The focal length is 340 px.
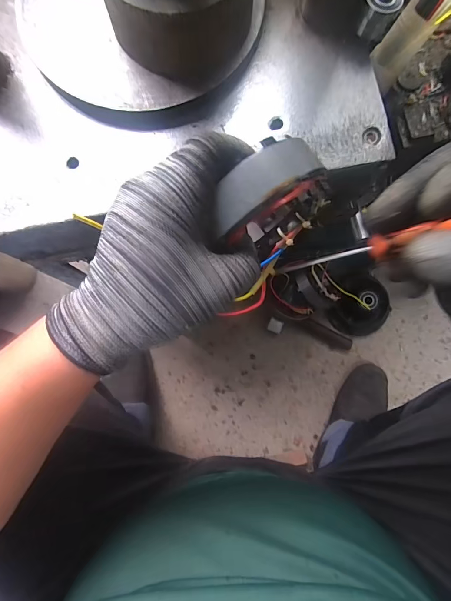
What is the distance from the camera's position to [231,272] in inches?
7.86

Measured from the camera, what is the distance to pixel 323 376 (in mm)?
789

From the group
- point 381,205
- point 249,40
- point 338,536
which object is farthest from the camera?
point 249,40

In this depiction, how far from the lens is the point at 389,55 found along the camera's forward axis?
433mm

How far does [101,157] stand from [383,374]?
2.285ft

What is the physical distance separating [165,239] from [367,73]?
1.171 feet

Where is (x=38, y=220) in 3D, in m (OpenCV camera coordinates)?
(-0.200, -0.084, 0.357)

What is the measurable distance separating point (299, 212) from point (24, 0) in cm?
39.1

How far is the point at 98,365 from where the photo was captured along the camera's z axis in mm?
202

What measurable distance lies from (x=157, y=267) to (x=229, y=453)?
674mm

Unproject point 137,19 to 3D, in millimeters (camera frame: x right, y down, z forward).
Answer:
(-79, -249, 305)

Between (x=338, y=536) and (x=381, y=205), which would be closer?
(x=381, y=205)

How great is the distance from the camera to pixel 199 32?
31.2 centimetres

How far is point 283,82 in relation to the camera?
1.266 feet

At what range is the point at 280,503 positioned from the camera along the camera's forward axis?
315 mm

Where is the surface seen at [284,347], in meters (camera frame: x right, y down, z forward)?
(0.134, 0.110, 0.780)

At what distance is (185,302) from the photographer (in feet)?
0.631

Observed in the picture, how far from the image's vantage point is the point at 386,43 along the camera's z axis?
430 millimetres

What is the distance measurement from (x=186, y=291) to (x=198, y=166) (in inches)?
2.66

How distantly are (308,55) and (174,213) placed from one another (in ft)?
1.091

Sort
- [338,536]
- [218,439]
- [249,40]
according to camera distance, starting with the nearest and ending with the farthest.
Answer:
[338,536] → [249,40] → [218,439]

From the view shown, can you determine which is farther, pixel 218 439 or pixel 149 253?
pixel 218 439

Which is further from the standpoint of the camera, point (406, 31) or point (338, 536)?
point (406, 31)
